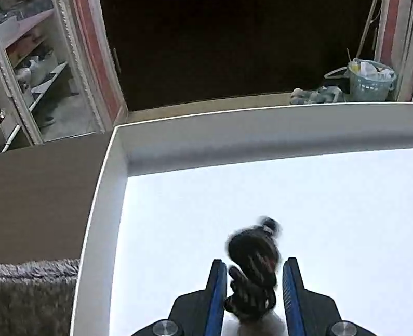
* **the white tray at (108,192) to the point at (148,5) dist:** 60.1 inches
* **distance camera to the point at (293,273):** 4.0 inches
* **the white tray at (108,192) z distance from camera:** 7.1 inches
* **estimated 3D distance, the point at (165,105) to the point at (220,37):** 20.0 inches
